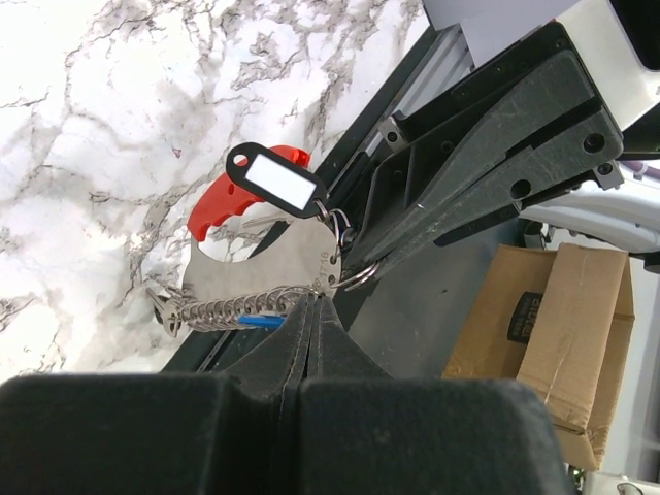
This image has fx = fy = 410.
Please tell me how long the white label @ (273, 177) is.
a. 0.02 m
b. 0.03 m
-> b
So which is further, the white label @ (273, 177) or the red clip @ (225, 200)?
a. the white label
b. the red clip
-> b
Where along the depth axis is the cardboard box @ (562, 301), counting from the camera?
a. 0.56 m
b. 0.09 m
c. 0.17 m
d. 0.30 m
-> a
